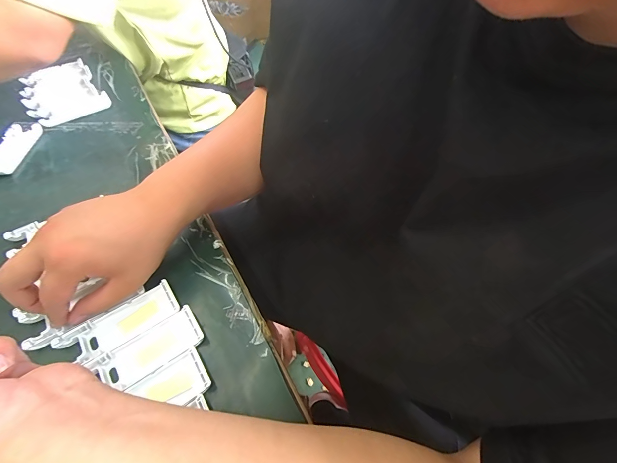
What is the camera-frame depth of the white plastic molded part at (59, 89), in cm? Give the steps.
Opposite edges: (29, 115), (104, 90)
Real size parallel to the image plane ≈ 13.9 cm
Size in the image = √((104 − 29)² + (115 − 90)²) = 79 px
Focal length ≈ 310 px
Distance from the camera = focal length × real size ÷ size in the image = 310 × 13.9 ÷ 79 = 54.5 cm
